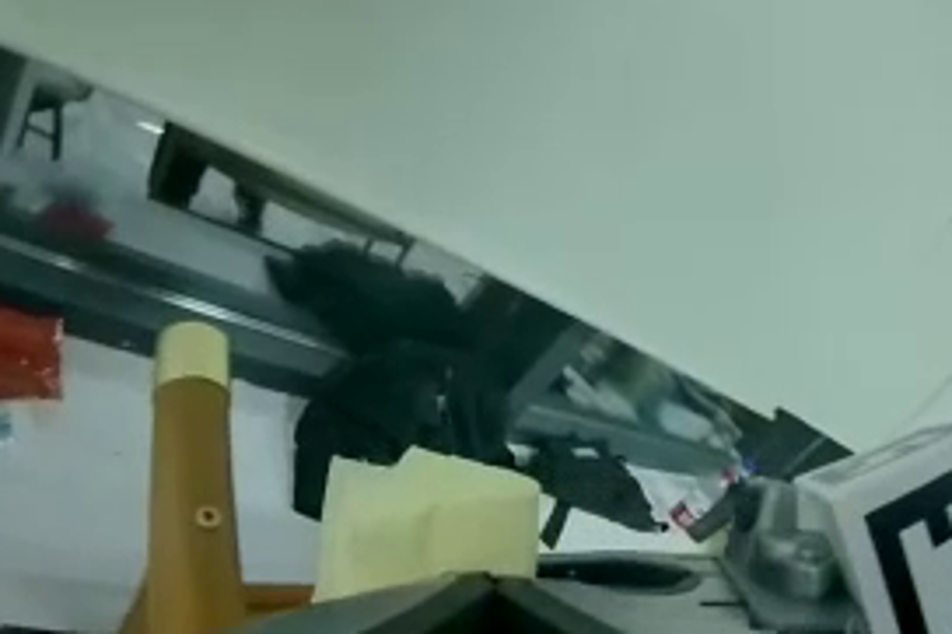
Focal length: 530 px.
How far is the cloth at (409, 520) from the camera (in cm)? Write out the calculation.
Actual size ≈ 7.9 cm
Endpoints: (319, 531), (541, 504)
Size in the image = √((541 − 319)² + (531 − 504)²) = 224 px
Distance = focal length × actual size / size in the image = 530 × 7.9 / 224 = 18.7 cm
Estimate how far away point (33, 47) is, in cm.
33.5
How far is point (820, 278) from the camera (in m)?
1.001
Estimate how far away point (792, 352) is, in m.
1.159
